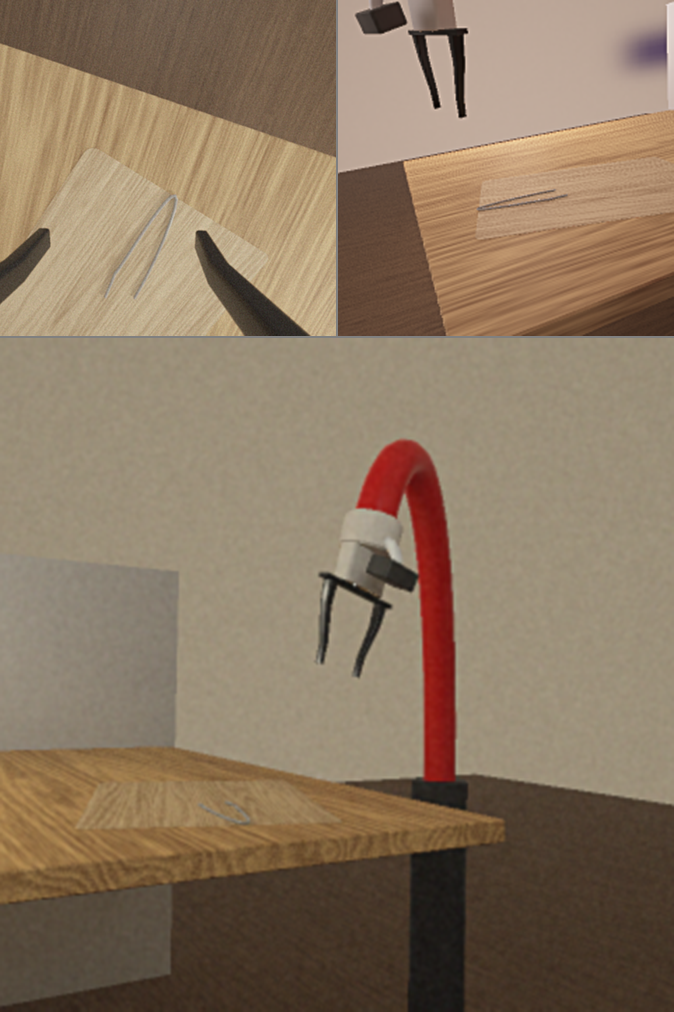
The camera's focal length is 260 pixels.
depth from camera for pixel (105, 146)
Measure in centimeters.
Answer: 28.5 centimeters
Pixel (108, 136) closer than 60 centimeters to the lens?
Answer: yes
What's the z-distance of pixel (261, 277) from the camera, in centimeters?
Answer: 41.4 centimeters
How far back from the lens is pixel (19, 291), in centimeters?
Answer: 30.8 centimeters
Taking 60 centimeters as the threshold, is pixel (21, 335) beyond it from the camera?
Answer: no
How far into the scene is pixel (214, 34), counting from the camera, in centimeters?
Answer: 89.2 centimeters
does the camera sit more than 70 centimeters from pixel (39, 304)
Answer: no
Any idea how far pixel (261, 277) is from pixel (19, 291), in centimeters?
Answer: 34.2 centimeters
